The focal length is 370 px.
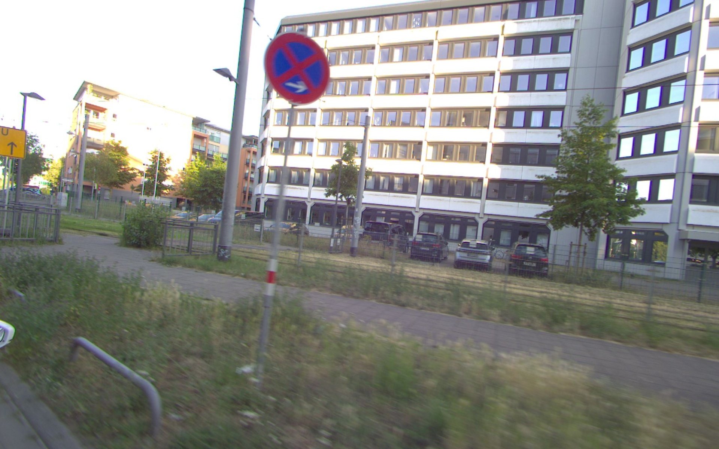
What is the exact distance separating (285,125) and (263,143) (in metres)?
45.1

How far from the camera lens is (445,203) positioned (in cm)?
3486

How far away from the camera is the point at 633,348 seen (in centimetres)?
550

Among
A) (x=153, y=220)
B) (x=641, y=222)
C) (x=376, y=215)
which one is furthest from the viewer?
(x=376, y=215)

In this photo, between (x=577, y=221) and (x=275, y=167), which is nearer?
(x=577, y=221)

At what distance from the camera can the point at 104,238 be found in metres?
14.6

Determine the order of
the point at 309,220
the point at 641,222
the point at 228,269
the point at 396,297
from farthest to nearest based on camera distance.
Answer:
the point at 309,220
the point at 641,222
the point at 228,269
the point at 396,297

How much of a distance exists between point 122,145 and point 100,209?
35299 mm

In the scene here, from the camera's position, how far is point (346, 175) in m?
21.0

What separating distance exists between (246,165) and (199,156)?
10.3 meters

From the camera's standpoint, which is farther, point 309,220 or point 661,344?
point 309,220

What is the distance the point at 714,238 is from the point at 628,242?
4.82 metres

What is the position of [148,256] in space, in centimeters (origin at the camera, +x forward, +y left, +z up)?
(1006, 579, -59)

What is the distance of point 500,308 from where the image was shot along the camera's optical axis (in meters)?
6.98

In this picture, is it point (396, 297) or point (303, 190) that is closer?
point (396, 297)

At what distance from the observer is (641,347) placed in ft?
18.5

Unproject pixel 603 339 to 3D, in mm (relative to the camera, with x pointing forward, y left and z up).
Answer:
(5918, -3877, -1617)

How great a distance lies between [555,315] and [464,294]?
6.16 feet

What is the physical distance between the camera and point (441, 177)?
35.5 meters

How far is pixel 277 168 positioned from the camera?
138ft

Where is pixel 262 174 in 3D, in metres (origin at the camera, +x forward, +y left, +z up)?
(45.11, 12.07, 7.07)

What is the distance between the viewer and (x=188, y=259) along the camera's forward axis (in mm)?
9851

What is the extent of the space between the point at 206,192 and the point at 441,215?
30.5 metres
